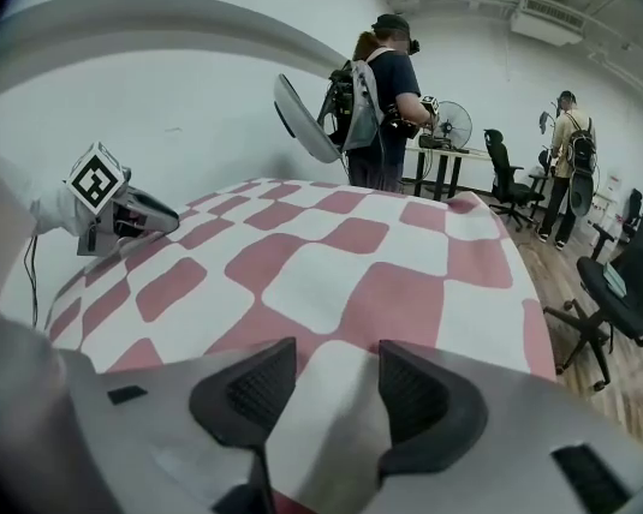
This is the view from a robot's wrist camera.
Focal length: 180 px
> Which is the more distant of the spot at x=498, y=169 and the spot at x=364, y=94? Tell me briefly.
The spot at x=498, y=169.
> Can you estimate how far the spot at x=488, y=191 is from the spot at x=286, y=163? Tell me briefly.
Close to 337.9 cm.
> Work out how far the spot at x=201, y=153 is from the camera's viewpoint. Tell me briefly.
62.7 cm, roughly.
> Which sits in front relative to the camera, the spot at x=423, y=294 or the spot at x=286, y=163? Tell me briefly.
Going with the spot at x=423, y=294.
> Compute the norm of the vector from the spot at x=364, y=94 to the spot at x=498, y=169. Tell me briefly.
roughly 193.5 cm
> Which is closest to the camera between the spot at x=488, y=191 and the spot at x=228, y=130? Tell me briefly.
That's the spot at x=228, y=130.
